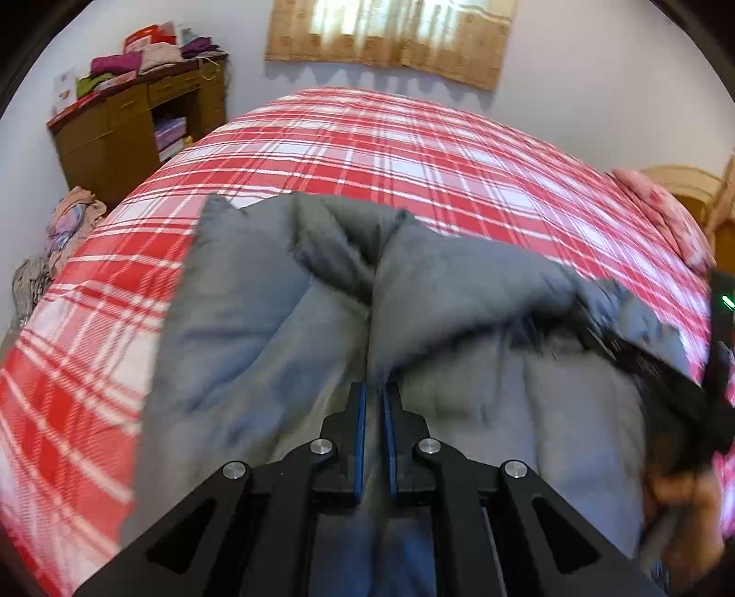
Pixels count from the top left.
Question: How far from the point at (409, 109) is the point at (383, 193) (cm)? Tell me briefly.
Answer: Measured point to point, the point at (383, 193) and the point at (409, 109) are 57.0 cm apart.

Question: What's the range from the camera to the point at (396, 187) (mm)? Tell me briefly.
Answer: The point at (396, 187) appears at a camera distance of 294 mm.

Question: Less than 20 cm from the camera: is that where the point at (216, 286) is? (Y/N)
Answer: Y

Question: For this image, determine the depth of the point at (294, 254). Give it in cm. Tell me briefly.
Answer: The estimated depth of the point at (294, 254) from the camera is 15.6 cm.

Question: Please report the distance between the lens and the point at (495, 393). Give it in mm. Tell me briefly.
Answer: Seen from the camera, the point at (495, 393) lies at a depth of 115 mm.

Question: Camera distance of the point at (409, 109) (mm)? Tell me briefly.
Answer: Measured from the camera, the point at (409, 109) is 628 mm away.

